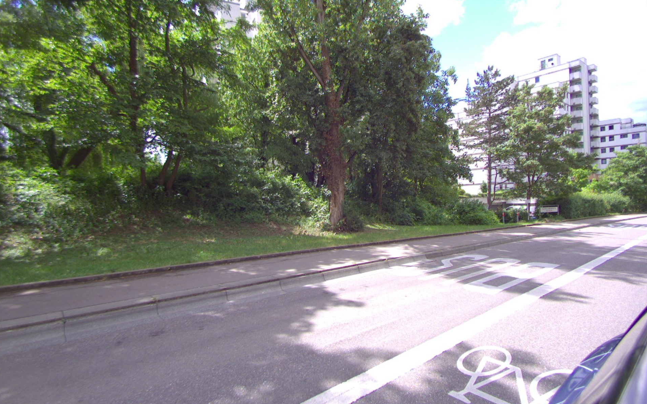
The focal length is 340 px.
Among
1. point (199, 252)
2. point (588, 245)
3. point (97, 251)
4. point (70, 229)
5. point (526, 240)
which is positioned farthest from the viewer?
point (526, 240)

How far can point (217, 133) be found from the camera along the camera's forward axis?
13424 mm

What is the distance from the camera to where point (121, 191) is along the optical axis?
12515 millimetres

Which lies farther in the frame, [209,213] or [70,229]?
[209,213]

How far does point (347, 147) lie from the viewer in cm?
1422

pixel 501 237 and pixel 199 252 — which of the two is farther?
pixel 501 237

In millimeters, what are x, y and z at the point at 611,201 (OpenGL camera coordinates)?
(28019, 33, -33299)

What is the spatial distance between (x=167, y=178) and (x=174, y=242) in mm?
5106

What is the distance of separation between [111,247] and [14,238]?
246 centimetres

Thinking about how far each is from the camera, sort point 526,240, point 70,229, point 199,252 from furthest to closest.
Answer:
1. point 526,240
2. point 70,229
3. point 199,252

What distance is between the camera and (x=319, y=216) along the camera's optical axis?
49.0ft

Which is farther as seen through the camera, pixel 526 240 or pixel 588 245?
pixel 526 240

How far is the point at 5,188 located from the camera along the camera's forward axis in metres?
10.7

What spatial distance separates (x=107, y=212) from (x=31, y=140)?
11349 millimetres

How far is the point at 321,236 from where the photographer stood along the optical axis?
36.6ft

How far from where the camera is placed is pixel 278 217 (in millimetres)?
13760

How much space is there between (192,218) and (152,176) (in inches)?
113

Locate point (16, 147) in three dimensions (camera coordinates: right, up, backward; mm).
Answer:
(-16359, 2825, -17658)

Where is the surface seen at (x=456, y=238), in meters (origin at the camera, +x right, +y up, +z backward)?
(4.73, -1.24, -12.14)

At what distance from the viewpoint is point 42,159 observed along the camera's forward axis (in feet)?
67.3

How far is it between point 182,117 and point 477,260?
31.1ft

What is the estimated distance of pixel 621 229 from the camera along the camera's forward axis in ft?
56.4

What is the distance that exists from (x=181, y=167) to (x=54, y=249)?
680 cm
